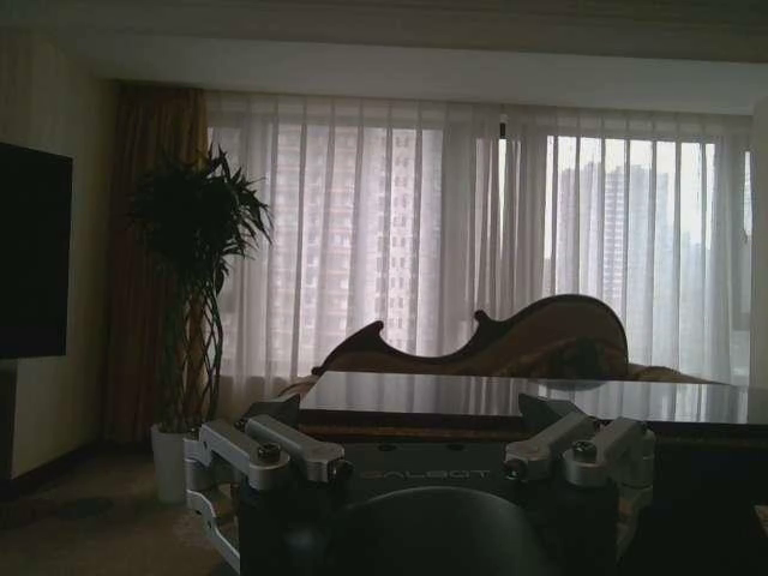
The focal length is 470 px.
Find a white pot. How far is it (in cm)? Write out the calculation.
Location: (166, 444)
Endpoints: (168, 433), (168, 502)
Size in pixels = 502 - 433 = 69 px
Actual size ≈ 33.9 cm
Distance from the camera = focal length · actual size / size in pixels = 470 · 33.9 / 69 = 230.9 cm
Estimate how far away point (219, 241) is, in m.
2.336
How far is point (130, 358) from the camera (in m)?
2.866
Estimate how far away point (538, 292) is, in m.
3.100
